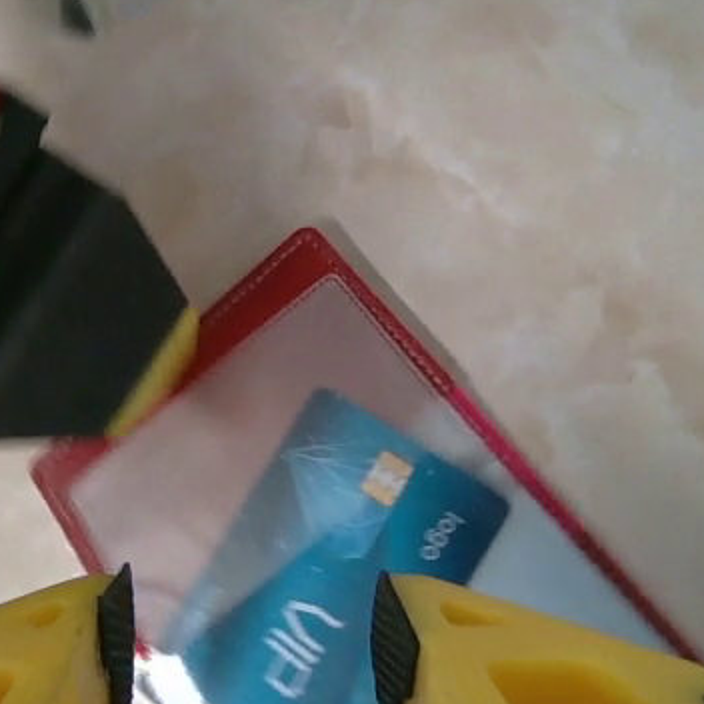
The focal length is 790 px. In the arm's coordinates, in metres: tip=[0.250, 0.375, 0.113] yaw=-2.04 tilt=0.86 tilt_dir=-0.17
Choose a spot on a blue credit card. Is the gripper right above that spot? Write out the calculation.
Blue credit card: pixel (349, 569)
Going straight down, the gripper lands at: (395, 613)
Gap right in the image ≈ -0.008 m
Gap up in the image ≈ 0.009 m
Image right, in the arm's axes = (cos(yaw), sin(yaw)) = (cos(-2.04), sin(-2.04)) = (-0.452, -0.892)
Image up, in the arm's axes = (-sin(yaw), cos(yaw)) = (0.892, -0.452)
Move = gap right × image right + gap up × image up = -0.008 × (-0.452, -0.892) + 0.009 × (0.892, -0.452) = (0.012, 0.003) m
Goal = tip + move = (0.250, 0.375) + (0.012, 0.003) = (0.262, 0.378) m
Distance to move = √(0.012² + 0.003²) = 0.012 m
Lined up (within 0.02 m)? 0.012 < 0.02, so yes
